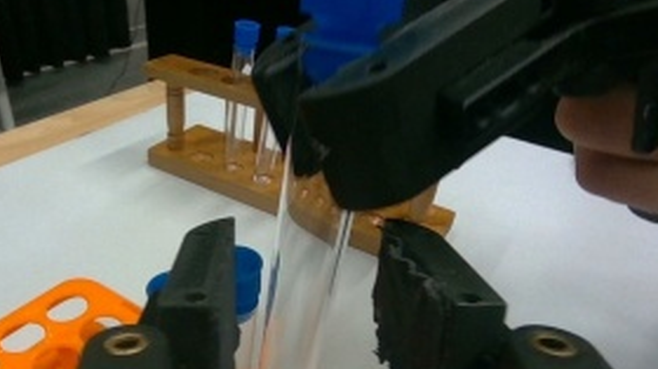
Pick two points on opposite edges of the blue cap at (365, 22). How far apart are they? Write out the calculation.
Actual size ≈ 1.3 cm
Edge pixels: (313, 22), (398, 22)
Apparent size = 398 − 313 = 85 px
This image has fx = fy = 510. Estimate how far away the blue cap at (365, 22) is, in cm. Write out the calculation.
Depth = focal length × actual size ÷ apparent size = 510 × 1.3 ÷ 85 = 7.8 cm
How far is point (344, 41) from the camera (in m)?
0.08
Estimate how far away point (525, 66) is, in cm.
8.0
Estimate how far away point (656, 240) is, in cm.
38.5
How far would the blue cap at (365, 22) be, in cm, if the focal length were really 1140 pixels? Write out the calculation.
Depth = focal length × actual size ÷ apparent size = 1140 × 1.3 ÷ 85 = 17.4 cm
